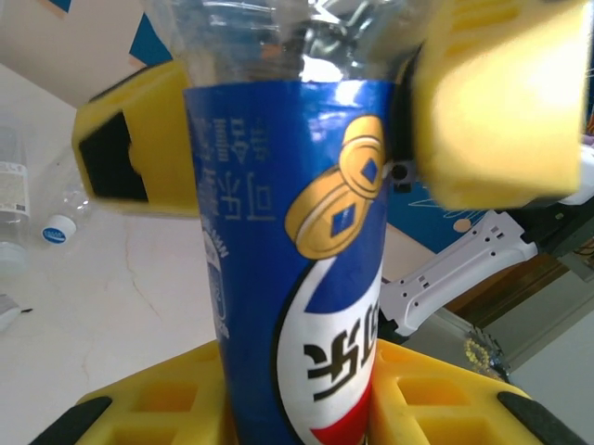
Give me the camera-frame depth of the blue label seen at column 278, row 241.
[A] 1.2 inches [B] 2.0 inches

B

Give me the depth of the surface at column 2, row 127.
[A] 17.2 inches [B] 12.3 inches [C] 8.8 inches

A

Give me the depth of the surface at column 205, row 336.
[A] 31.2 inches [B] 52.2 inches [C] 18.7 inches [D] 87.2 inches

C

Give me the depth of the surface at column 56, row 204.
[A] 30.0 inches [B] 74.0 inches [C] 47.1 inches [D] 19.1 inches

D

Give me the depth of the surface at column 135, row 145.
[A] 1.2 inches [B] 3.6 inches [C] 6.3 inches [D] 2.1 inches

B

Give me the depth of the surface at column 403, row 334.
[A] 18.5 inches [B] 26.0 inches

A

